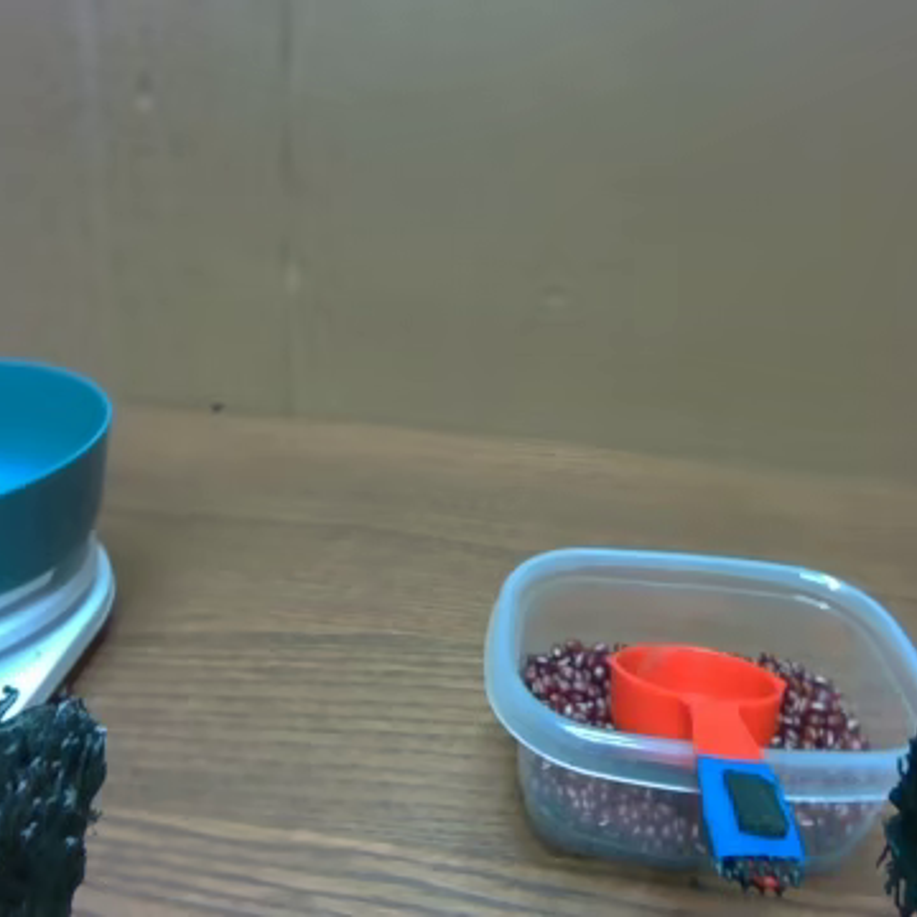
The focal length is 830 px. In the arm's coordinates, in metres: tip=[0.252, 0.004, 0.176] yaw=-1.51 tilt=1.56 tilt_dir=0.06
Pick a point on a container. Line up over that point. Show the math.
Container: at (607, 780)
Spot straight below the gripper: below the image
Error right in the image ~ 0.046 m
Error up in the image ~ 0.122 m
Image right, in the arm's axes = (cos(yaw), sin(yaw)) = (cos(-1.51), sin(-1.51)) = (0.061, -0.998)
Image up, in the arm's axes = (-sin(yaw), cos(yaw)) = (0.998, 0.061)
Move = error right * image right + error up * image up = 0.046 * (0.061, -0.998) + 0.122 * (0.998, 0.061) = (0.125, -0.038) m
Target = tip + move = (0.252, 0.004) + (0.125, -0.038) = (0.377, -0.034) m
Distance to move = sqrt(0.125**2 + (-0.038)**2) = 0.131 m
Lined up before the move (within 0.02 m)? 0.131 >= 0.02, so no
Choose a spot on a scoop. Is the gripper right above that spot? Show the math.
Scoop: at (681, 696)
Spot straight below the gripper: below the image
Error right in the image ~ 0.071 m
Error up in the image ~ 0.149 m
Image right, in the arm's axes = (cos(yaw), sin(yaw)) = (cos(-1.51), sin(-1.51)) = (0.061, -0.998)
Image up, in the arm's axes = (-sin(yaw), cos(yaw)) = (0.998, 0.061)
Move = error right * image right + error up * image up = 0.071 * (0.061, -0.998) + 0.149 * (0.998, 0.061) = (0.153, -0.062) m
Target = tip + move = (0.252, 0.004) + (0.153, -0.062) = (0.405, -0.058) m
Distance to move = sqrt(0.153**2 + (-0.062)**2) = 0.165 m
Lined up (within 0.02 m)? 0.165 >= 0.02, so no
